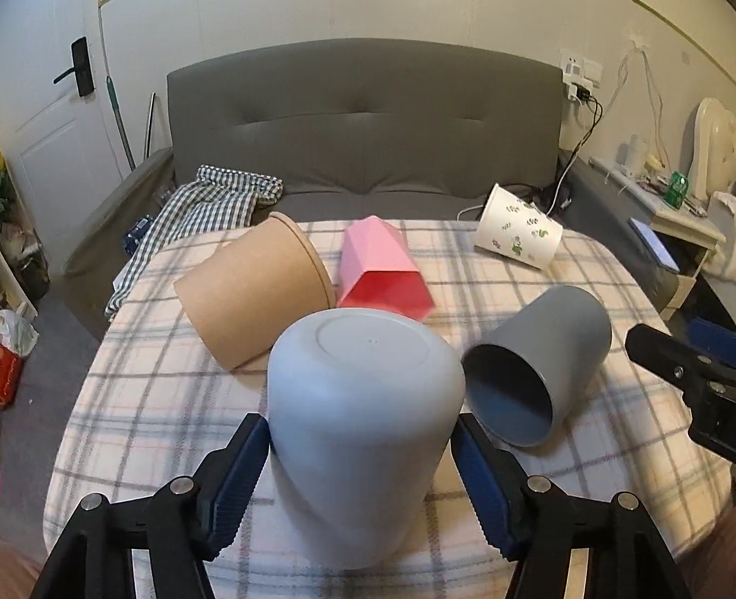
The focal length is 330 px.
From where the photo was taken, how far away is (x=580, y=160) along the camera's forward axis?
0.81 meters

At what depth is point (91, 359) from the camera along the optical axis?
83.9cm

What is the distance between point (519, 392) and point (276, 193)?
31.87 inches

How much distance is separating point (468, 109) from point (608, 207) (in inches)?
17.03

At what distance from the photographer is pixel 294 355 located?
92 millimetres

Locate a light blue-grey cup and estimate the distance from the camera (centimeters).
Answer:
[361,413], 8.0 centimeters

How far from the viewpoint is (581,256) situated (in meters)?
0.34

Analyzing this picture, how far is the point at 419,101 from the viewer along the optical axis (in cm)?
75.4

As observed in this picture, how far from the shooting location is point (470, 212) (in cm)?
81.0

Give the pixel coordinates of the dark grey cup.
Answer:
[539,375]

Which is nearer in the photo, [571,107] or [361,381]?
[361,381]

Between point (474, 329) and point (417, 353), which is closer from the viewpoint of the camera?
point (417, 353)

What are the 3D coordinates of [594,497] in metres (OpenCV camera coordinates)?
(0.147, 0.120, 0.146)

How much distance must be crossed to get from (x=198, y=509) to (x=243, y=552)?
114mm

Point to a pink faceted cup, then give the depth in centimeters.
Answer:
[382,277], 21.2 centimeters

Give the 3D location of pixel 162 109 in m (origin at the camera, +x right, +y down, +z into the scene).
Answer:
(-0.655, -0.644, 0.802)

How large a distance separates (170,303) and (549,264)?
391 mm

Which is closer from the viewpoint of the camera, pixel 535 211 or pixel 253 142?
pixel 535 211

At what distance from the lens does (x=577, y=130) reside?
0.85 m

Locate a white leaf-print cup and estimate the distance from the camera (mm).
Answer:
(517, 234), 291 mm

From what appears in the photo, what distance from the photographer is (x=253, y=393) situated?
0.21 meters

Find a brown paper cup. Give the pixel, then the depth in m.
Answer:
(253, 299), 0.190 m
